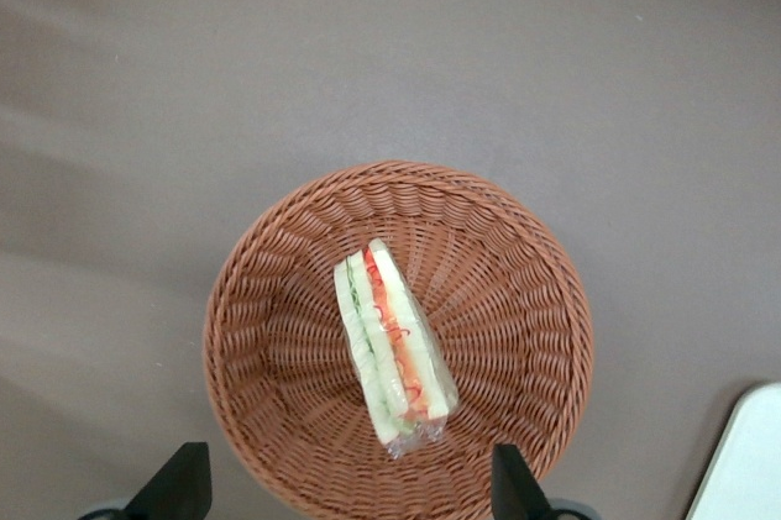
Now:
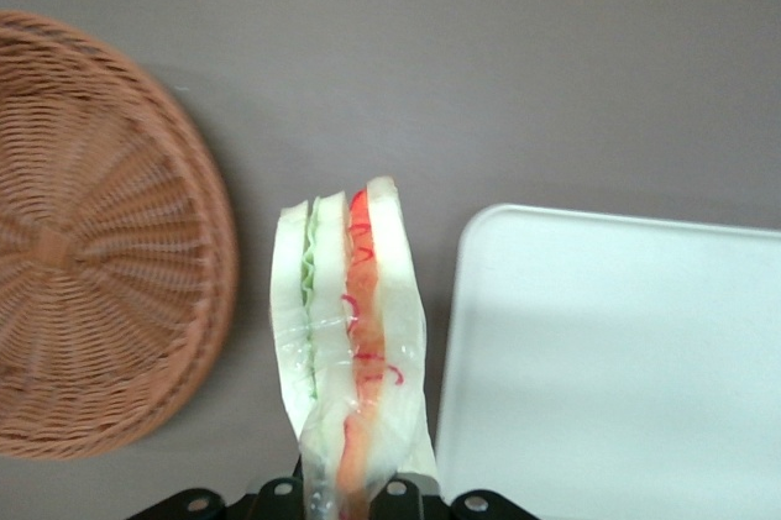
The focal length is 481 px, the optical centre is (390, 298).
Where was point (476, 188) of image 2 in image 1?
[757, 362]
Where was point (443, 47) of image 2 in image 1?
[763, 245]
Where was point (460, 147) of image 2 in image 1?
[753, 327]
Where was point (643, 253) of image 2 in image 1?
out of view
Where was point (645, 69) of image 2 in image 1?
out of view
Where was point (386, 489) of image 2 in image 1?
on the gripper
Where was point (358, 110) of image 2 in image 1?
[678, 281]
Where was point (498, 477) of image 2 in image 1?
out of view
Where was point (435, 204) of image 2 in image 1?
[719, 368]
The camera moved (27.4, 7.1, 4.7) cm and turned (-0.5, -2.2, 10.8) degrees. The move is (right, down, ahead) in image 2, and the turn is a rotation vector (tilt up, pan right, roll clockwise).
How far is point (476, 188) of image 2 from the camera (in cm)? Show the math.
In image 1: (757, 362)
Lens distortion: small
Without the rotation = (757, 362) rotated by (0.5, 2.2, -10.8) degrees = (792, 286)
Disparity in x = 792 − 476 = 316 px
Pixels from centre = 792 − 390 = 402 px
Depth = (focal length × move right − pixels from centre × move ahead) ÷ disparity = (481 × 27.4 − 402 × 4.7) ÷ 316 = (13179.4 − 1889.4) ÷ 316 = 11290 ÷ 316 = 35.7 cm
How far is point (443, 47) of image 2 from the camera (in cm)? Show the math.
In image 1: (763, 245)
Lens distortion: small
Without the rotation = (763, 245) rotated by (0.5, 2.2, -10.8) degrees = (776, 166)
Disparity in x = 776 − 443 = 333 px
Pixels from centre = 776 − 390 = 386 px
Depth = (focal length × move right − pixels from centre × move ahead) ÷ disparity = (481 × 27.4 − 386 × 4.7) ÷ 333 = (13179.4 − 1814.2) ÷ 333 = 11365.2 ÷ 333 = 34.1 cm
